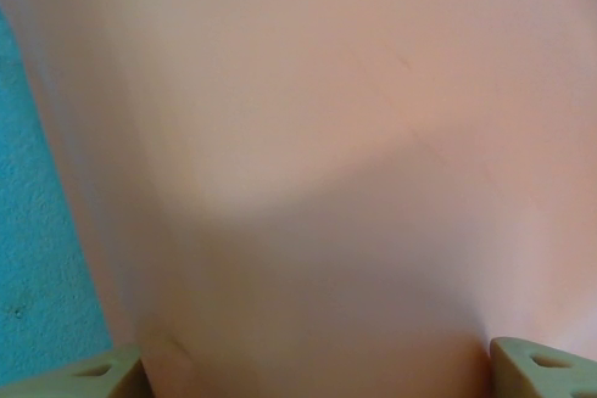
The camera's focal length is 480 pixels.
How far off is the paper at (x=330, y=145) from the fingertips in each gripper direction, in cm? Roughly is fine.
0 to the right, 5 up and 0 forward

